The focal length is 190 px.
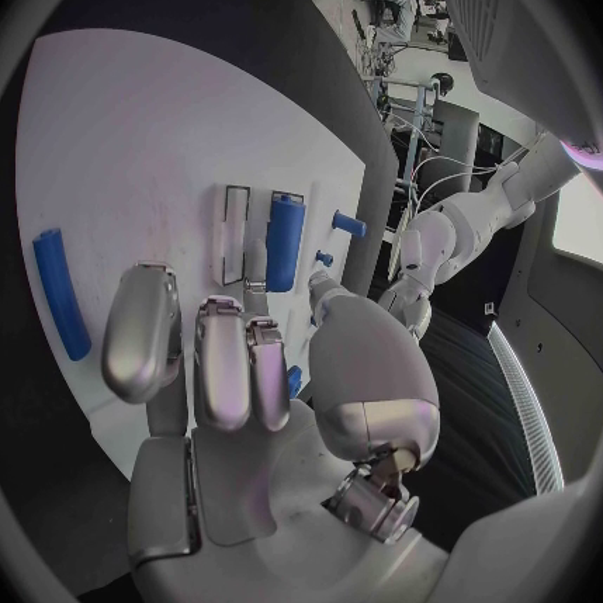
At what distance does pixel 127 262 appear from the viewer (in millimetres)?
74

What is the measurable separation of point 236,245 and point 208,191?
0.035 metres

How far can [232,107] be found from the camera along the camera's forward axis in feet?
0.299

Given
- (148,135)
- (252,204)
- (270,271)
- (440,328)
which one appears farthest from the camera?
(440,328)

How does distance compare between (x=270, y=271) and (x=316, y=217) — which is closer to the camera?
(x=270, y=271)

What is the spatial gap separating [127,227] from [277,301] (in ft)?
0.508

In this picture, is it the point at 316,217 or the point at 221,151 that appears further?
the point at 316,217

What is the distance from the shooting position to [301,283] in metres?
0.231

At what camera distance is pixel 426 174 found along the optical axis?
3.899ft

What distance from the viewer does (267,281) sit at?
0.491ft

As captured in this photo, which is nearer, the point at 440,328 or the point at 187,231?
the point at 187,231

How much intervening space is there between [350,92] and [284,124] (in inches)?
5.87

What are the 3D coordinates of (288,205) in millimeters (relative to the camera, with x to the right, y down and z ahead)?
(-8, -54, 127)

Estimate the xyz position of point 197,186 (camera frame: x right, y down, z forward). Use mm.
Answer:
(-62, -56, 94)

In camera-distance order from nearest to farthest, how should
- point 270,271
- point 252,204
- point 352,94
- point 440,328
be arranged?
point 252,204, point 270,271, point 352,94, point 440,328

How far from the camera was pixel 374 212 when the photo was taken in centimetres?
42.4

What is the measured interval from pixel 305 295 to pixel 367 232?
253mm

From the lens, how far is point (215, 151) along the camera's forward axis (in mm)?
95

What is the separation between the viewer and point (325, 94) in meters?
0.156

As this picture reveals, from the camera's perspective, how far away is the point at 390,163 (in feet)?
1.447

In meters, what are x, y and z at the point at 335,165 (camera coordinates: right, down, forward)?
(0.044, -0.136, 0.211)

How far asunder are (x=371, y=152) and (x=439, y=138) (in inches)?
52.44

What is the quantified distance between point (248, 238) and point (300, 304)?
0.436ft
